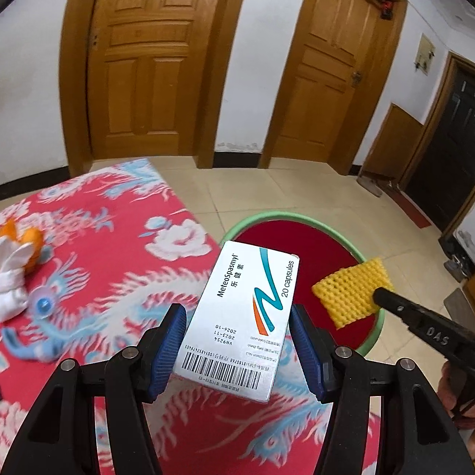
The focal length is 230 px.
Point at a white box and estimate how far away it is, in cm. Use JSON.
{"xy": [235, 335], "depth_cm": 10.1}
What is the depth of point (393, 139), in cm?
168.9
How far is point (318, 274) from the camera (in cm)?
40.5
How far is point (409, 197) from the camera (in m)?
2.119
